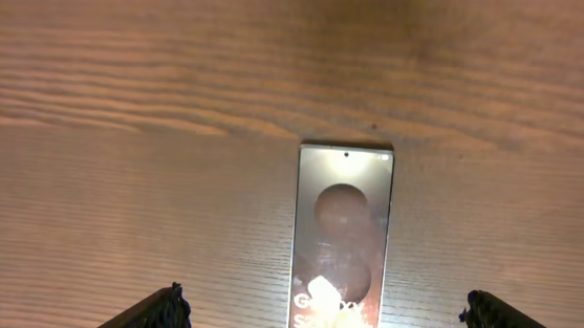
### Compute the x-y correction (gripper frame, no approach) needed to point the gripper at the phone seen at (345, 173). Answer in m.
0.011 meters right, then 0.038 meters down

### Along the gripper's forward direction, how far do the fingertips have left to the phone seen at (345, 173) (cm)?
around 18.2 centimeters

